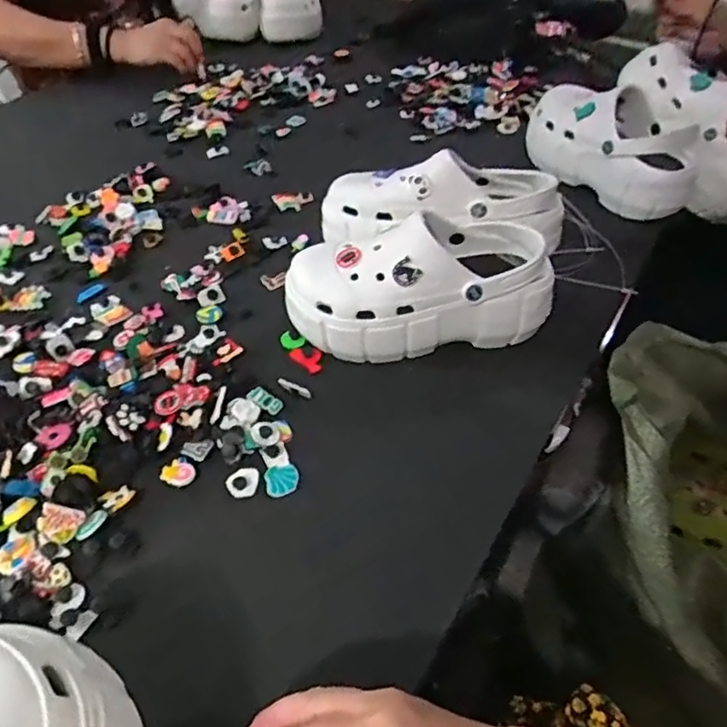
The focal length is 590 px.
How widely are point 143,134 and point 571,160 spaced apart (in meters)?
0.618

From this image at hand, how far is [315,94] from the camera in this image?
0.992 m

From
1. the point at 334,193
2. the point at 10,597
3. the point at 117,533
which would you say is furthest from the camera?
the point at 334,193

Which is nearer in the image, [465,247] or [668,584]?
[668,584]

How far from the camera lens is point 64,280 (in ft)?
2.121

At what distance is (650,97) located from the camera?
826 mm

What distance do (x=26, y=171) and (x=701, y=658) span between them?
98.3 cm

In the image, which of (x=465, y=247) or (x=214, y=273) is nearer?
(x=465, y=247)

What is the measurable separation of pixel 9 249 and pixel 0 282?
0.057m

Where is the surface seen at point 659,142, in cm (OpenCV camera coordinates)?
(38.2, -28.5, 76.4)

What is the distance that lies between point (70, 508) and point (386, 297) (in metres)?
0.305

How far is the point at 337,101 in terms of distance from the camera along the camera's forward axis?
0.997 metres

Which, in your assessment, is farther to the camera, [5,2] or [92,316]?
[5,2]

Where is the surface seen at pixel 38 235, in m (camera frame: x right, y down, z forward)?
(-0.385, -0.151, 0.701)

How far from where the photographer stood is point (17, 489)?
0.445m

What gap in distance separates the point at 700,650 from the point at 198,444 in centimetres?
44.5

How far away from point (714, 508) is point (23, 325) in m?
0.765

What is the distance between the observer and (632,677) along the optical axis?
72.0cm

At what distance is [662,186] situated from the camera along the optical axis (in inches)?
29.30

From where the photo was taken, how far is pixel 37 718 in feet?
0.822

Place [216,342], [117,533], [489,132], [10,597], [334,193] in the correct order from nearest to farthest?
1. [10,597]
2. [117,533]
3. [216,342]
4. [334,193]
5. [489,132]

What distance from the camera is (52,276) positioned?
64.7 cm

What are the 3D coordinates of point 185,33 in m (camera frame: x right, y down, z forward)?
(-0.290, -0.538, 0.965)
